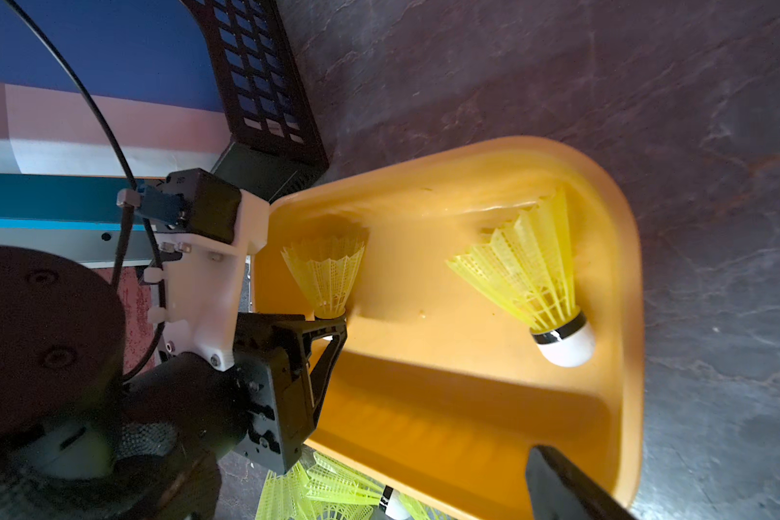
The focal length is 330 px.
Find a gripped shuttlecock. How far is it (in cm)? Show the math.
Position in the image: (521, 271)
Opposite edges: (504, 225), (592, 354)
Apparent size = sqrt((592 - 504)^2 + (354 - 225)^2) = 156 px
Physical size: about 7.6 cm
Depth = focal length * physical size / apparent size = 330 * 7.6 / 156 = 16.1 cm
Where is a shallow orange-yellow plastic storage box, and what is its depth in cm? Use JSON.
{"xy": [446, 394], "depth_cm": 22.9}
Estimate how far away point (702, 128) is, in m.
0.145
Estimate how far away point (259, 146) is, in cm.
24.3
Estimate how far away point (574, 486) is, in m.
0.076
